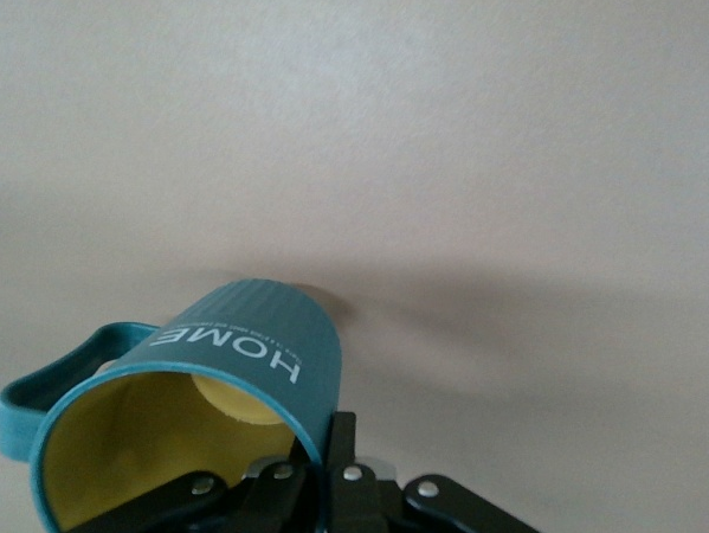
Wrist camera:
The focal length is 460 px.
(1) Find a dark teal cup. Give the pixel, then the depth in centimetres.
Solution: [217, 377], 11.5cm
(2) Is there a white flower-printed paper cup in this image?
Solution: no
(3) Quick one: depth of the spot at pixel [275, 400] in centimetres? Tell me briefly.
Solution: I'd say 11.6cm.
